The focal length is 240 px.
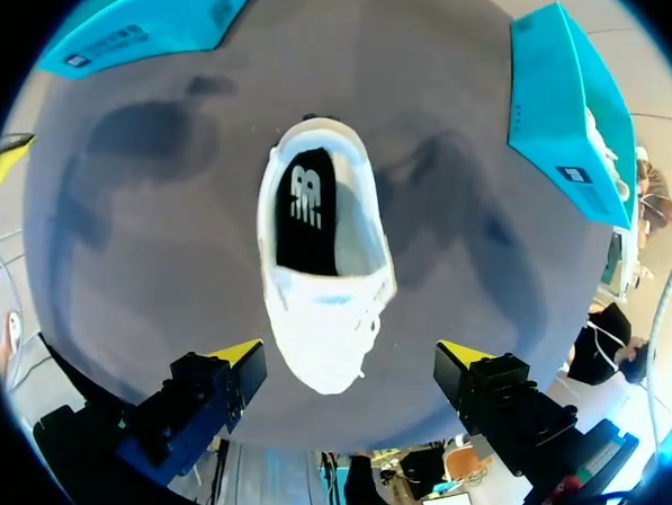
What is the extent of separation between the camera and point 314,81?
0.209 m

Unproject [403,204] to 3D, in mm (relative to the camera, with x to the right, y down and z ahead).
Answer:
(76, -55, 258)

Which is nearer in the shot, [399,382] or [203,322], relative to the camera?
[203,322]

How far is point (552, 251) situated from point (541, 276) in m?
0.054

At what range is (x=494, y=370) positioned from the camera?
0.060 m

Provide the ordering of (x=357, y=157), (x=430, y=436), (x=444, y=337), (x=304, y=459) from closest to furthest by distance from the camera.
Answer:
(x=357, y=157)
(x=444, y=337)
(x=430, y=436)
(x=304, y=459)

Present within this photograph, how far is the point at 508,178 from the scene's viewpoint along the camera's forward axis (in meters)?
0.265

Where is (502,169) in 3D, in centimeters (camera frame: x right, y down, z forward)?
(23.3, -12.0, 26.0)

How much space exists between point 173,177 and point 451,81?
1.178ft

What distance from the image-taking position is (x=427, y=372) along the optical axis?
0.335 m

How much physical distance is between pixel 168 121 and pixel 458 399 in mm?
350

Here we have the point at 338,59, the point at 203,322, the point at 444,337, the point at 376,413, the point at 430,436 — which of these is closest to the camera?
the point at 338,59

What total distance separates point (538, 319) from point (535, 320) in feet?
0.050

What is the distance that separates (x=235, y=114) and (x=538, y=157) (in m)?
0.404

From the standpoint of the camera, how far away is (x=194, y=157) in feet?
0.701

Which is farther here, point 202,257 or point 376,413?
point 376,413

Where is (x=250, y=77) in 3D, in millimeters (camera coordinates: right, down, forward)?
(-98, -193, 197)

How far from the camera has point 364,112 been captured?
225 millimetres

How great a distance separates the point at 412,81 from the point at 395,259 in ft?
0.725

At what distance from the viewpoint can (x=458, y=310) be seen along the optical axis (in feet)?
1.012

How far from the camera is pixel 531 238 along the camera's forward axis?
0.975 ft

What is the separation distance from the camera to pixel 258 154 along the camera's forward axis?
0.737 ft

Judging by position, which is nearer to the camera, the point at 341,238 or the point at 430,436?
the point at 341,238
